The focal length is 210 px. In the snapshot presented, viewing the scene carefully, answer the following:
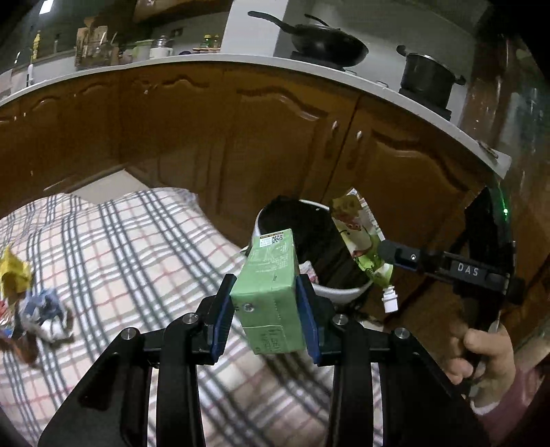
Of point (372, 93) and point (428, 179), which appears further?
point (428, 179)

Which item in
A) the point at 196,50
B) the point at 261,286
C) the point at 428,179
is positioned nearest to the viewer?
the point at 261,286

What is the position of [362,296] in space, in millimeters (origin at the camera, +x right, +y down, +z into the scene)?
(137, 99, 265)

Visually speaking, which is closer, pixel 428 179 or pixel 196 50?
pixel 428 179

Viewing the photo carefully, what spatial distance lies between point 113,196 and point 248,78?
3.421ft

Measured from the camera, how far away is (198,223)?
0.308 m

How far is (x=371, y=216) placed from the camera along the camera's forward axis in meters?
0.192

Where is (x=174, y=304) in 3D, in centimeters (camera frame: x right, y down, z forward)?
(-9.8, 8.5, 20.5)

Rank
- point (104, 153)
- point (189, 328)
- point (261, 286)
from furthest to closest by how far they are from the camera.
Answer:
point (104, 153) > point (261, 286) > point (189, 328)

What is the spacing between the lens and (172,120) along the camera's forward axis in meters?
0.803

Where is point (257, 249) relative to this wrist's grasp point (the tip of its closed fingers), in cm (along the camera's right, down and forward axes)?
(-0.5, -1.9, 1.5)

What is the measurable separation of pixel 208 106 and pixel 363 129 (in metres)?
0.544

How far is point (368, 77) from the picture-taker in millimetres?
731

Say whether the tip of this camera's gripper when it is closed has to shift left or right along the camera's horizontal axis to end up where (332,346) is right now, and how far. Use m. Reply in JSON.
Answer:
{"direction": "right", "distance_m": 0.025}

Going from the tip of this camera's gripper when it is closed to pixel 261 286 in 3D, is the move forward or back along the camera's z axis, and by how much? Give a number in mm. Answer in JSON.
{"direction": "back", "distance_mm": 31}

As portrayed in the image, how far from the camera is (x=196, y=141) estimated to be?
79.0 cm

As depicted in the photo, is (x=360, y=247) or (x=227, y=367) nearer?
(x=227, y=367)

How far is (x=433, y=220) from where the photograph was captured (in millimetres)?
466

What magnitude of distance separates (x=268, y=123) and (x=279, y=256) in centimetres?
58.1

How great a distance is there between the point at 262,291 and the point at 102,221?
303 millimetres

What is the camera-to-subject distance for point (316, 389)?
0.156 metres

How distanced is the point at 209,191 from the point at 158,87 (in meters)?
0.579

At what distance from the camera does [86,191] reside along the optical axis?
1.013 m

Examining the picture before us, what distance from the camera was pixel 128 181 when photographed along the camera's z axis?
3.881ft

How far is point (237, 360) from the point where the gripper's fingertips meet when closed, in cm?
10.2

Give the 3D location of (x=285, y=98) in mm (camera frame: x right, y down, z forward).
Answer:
(61, -371, 534)

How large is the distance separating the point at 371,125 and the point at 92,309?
657 mm
